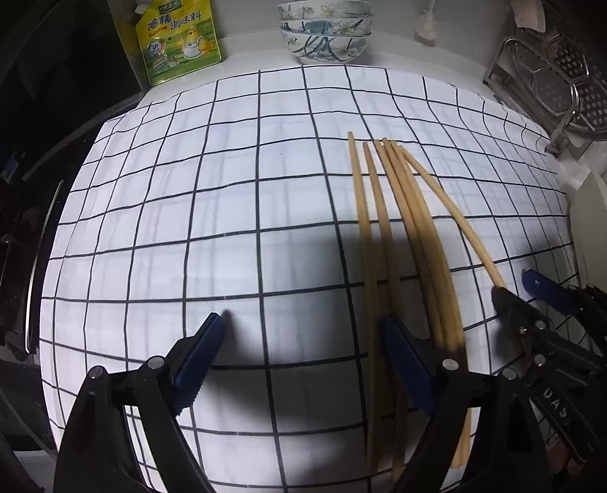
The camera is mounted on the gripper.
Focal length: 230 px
Q: From the camera, how far is the spot at pixel [286, 302]? Round it.
A: The camera is 0.12 m from the spot at pixel [286, 302].
Q: Compared with the spot at pixel [381, 154], is the spot at pixel [173, 259] closer to the camera? Write 1 for yes and 0 for no.
A: 1
Q: How far is the spot at pixel [225, 286] from me, looking through this camera? Round it.
A: 0.12 m or so.
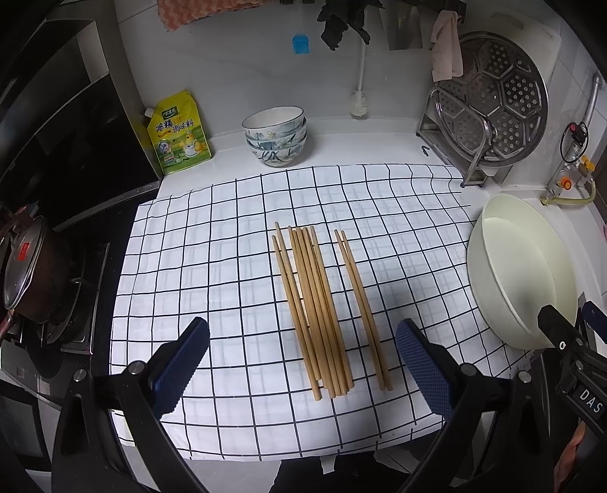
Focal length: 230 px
Q: From the camera, how far is the spot at pixel [437, 255]? Round it.
A: The camera is 0.33 m from the spot at pixel [437, 255].
Q: Compared with the spot at pixel [173, 177], is the spot at pixel [216, 200] closer to the camera? Write 1 for yes and 0 for no.
A: 1
Q: How far is the spot at pixel [283, 339] from me, looking through this camera? Round it.
A: 0.27 m or so.
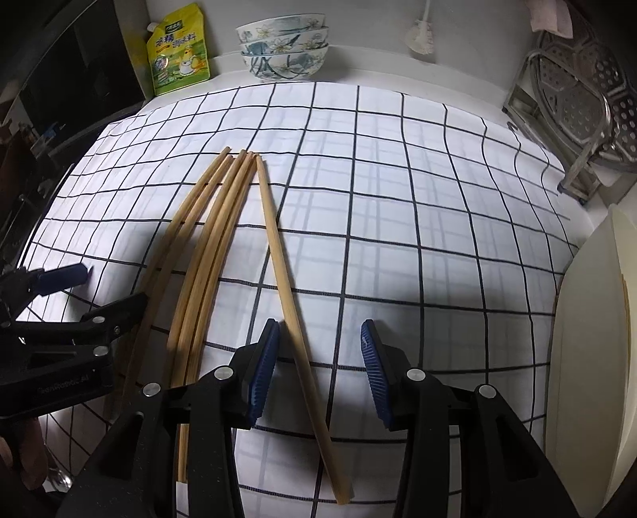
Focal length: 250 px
Q: From the camera, how far is the spot at pixel [164, 298]? Round it.
A: The camera is 0.13 m from the spot at pixel [164, 298].
Q: Compared with the spot at pixel [387, 464], is the spot at pixel [475, 202] closer to the camera? Write 1 for yes and 0 for no.
A: 0
Q: How far is the spot at pixel [252, 311] from me, looking through this camera? Round it.
A: 0.13 m or so.
